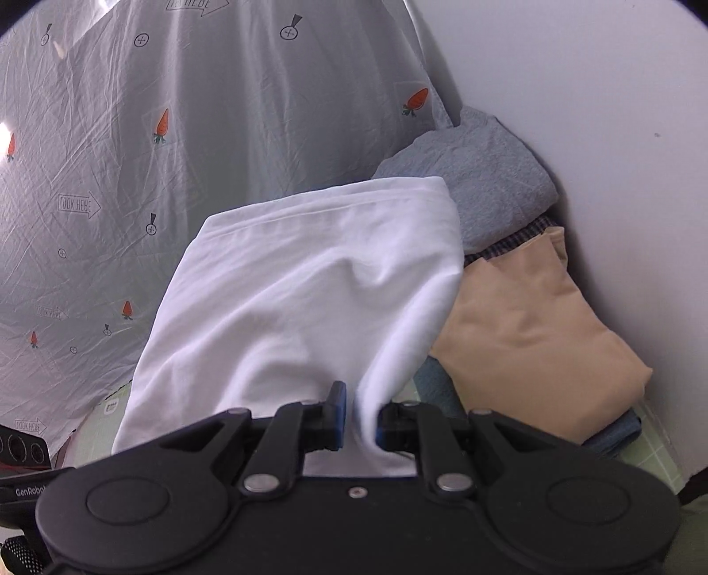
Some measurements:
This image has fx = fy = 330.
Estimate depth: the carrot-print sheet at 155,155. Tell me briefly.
Depth: 46.8 centimetres.
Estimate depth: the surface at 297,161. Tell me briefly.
Depth: 51.1 centimetres.
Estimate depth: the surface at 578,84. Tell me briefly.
Depth: 15.8 centimetres.
